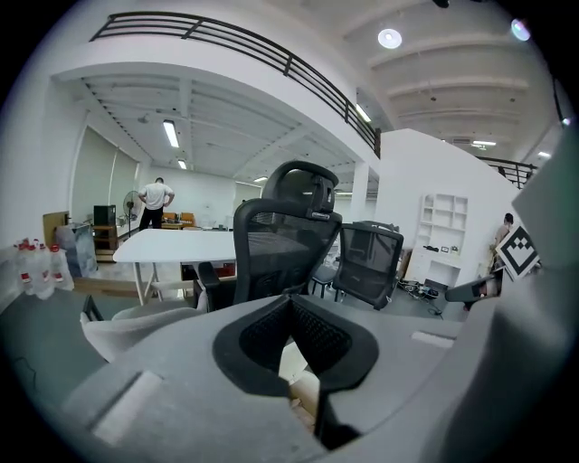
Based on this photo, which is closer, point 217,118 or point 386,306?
point 386,306

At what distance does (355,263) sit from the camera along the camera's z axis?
1074 mm

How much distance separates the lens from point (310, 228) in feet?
1.749

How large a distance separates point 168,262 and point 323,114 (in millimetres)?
2557

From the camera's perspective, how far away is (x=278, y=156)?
3736 mm

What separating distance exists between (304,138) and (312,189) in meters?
2.881

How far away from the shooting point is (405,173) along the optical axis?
258.4 centimetres

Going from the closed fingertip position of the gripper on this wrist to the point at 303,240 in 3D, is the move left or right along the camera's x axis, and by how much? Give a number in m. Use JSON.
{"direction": "right", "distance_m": 0.051}

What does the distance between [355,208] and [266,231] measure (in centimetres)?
290.7

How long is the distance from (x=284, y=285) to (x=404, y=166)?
393.2cm

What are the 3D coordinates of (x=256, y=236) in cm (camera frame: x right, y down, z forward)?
(-10.0, 2.5, 40.9)

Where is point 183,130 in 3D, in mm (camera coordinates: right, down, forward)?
(-2377, -2201, 2189)

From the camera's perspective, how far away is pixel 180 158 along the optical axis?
3525 mm

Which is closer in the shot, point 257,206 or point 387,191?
point 257,206

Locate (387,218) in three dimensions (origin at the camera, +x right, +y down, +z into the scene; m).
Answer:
(2.420, -0.248, 2.920)

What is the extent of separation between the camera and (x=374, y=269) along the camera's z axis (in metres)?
0.937

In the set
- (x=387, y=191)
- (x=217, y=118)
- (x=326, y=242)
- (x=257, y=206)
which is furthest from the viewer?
(x=387, y=191)

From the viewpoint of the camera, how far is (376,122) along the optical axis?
3785 mm

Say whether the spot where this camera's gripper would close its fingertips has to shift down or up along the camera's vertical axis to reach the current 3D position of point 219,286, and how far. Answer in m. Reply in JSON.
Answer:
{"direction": "down", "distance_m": 0.219}

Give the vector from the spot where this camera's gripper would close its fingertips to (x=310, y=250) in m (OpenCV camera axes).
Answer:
(0.092, 0.047, 0.511)

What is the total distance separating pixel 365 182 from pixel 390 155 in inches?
51.78

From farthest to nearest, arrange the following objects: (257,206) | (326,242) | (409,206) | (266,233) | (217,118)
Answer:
(409,206), (217,118), (326,242), (266,233), (257,206)

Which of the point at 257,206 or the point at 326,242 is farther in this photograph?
the point at 326,242

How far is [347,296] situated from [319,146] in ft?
10.331

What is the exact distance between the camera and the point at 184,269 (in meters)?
1.282

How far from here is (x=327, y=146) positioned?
9.417 feet

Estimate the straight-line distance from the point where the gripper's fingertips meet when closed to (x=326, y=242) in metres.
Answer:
0.591
